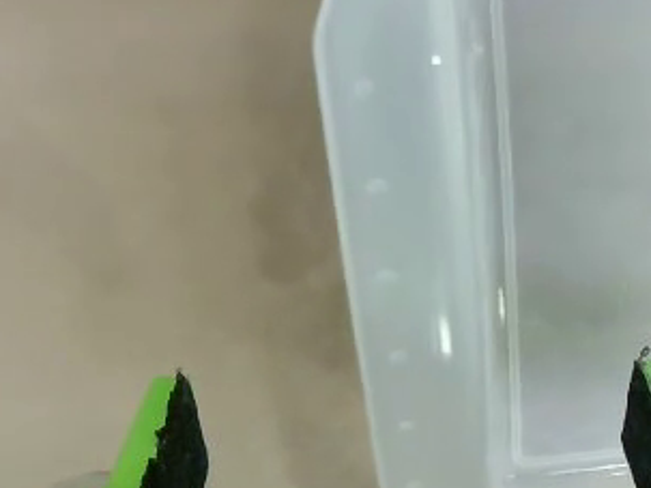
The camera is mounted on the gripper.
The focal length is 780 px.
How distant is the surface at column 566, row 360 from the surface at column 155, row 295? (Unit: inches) Estimated: 3.7in.
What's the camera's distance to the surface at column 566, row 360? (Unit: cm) I'd estimate 16.9cm.
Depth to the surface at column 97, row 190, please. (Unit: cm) Roughly 16.4cm from the viewpoint.
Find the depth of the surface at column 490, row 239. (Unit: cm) The camera is 15.6cm from the surface at column 490, row 239.
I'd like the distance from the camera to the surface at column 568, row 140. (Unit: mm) Roughly 146mm.
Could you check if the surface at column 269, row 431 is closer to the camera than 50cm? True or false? True.
